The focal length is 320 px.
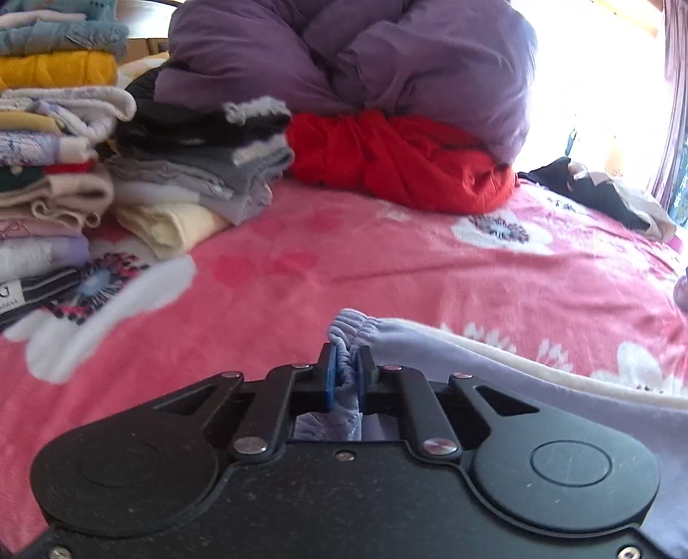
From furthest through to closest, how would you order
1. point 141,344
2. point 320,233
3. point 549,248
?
point 549,248
point 320,233
point 141,344

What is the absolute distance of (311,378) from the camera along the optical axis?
10.4 centimetres

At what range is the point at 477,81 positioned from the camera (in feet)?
1.338

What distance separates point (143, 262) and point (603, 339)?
495 mm

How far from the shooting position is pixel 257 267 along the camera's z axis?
30.0cm

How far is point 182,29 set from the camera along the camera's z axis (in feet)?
1.252

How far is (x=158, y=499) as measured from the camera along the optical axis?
0.128ft

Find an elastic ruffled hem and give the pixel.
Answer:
[352,329]

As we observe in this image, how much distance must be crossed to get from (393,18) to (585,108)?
10.332ft

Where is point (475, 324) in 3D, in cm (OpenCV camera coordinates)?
(11.7, 4.2, 27.0)

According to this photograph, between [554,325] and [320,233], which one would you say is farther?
[320,233]

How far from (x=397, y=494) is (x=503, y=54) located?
1.924 feet

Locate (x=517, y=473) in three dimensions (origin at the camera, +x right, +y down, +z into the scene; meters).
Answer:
(0.033, 0.038, 0.047)

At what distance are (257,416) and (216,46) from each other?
0.553 m

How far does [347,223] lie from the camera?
399mm

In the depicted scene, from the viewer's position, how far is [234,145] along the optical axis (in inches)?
11.67

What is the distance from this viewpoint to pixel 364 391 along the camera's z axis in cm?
9.9

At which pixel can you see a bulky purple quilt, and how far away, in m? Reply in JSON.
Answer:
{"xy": [366, 56], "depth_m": 0.460}

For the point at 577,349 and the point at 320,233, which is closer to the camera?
the point at 577,349

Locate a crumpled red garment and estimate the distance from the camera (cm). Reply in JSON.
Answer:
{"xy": [399, 158], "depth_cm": 46.5}
